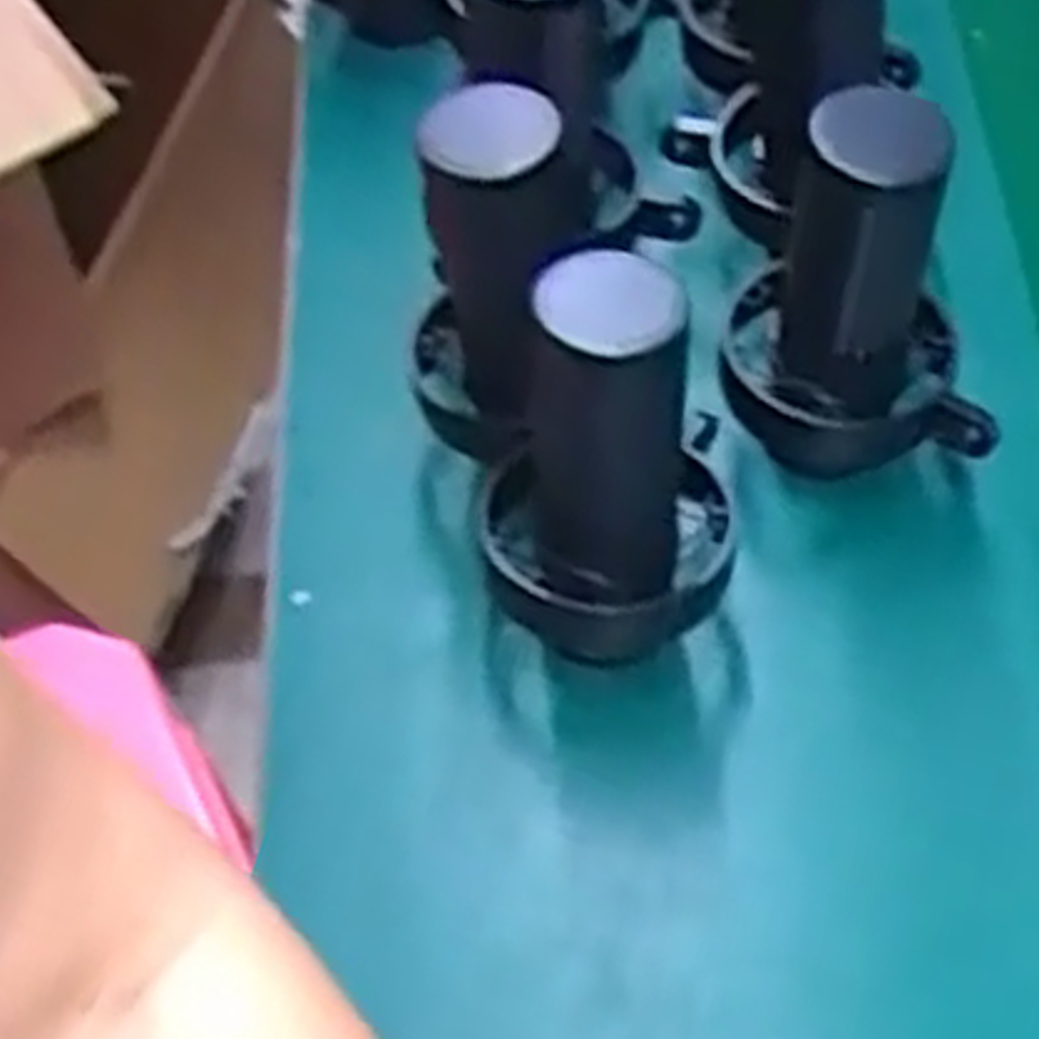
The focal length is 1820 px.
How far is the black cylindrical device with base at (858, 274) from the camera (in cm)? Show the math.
Edge pixels: (858, 87), (858, 476)
Physical size ≈ 15.3 cm
Apparent size = 476 - 87 = 389 px
Distance from the camera = focal length * physical size / apparent size = 1820 * 15.3 / 389 = 71.6 cm
